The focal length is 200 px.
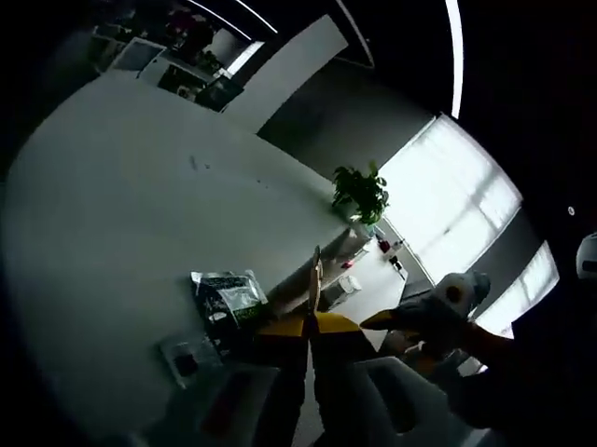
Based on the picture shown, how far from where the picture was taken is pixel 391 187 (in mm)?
2395

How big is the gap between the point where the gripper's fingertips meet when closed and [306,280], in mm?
142

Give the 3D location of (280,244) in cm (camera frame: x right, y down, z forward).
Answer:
(-5.0, 4.8, 44.9)

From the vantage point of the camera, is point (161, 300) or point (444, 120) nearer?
point (161, 300)

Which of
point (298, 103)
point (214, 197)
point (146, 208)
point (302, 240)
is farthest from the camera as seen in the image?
point (298, 103)

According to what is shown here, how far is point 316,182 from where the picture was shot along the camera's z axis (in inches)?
52.19

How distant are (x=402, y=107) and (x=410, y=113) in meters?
0.163

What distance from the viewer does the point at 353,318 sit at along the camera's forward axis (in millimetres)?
441

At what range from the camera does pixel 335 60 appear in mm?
2894

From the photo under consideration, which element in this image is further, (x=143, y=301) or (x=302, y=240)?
(x=302, y=240)

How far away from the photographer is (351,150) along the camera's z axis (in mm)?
2659

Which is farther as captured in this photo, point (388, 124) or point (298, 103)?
point (298, 103)

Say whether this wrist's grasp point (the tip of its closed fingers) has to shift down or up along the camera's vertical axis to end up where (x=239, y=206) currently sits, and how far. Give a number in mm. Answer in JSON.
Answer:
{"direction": "up", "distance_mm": 90}

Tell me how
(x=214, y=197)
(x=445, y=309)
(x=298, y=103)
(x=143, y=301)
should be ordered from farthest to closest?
1. (x=298, y=103)
2. (x=214, y=197)
3. (x=445, y=309)
4. (x=143, y=301)

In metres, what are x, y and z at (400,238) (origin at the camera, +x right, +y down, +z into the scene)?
(1.212, 0.189, 2.209)

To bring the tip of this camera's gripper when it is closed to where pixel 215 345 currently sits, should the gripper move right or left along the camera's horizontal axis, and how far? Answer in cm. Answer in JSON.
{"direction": "left", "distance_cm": 9.9}

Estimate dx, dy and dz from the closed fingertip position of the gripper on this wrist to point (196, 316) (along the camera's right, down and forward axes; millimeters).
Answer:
(-125, 61, 68)

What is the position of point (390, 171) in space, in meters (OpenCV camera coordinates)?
(1.193, -0.701, 2.414)

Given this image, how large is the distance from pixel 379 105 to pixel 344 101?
59.5 cm

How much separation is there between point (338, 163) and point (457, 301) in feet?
9.028

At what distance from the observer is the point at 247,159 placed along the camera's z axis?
0.681m

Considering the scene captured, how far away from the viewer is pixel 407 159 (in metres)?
2.296

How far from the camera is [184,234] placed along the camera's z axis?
0.264 meters

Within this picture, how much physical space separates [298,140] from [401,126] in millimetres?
1666

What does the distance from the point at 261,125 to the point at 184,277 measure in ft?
10.064

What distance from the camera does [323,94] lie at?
2.952 metres

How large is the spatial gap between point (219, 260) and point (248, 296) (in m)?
0.072
